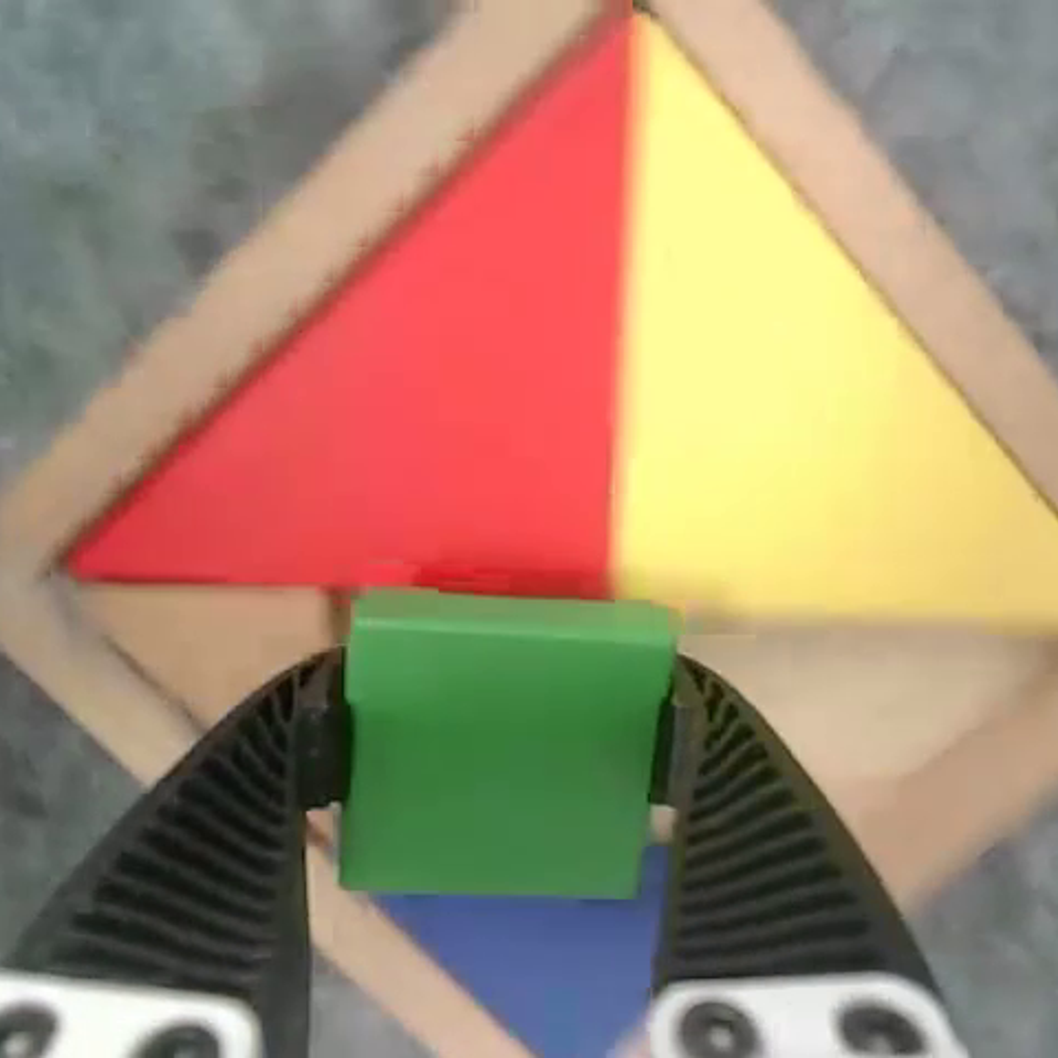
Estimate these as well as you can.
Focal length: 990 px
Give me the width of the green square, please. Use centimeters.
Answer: 3.4
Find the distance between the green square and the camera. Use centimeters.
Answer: 11.0
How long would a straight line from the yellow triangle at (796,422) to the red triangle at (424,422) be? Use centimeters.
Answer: 4.7
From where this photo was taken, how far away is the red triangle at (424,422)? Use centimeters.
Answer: 12.5
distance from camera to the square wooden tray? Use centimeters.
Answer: 12.3
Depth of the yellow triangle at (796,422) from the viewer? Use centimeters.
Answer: 12.7
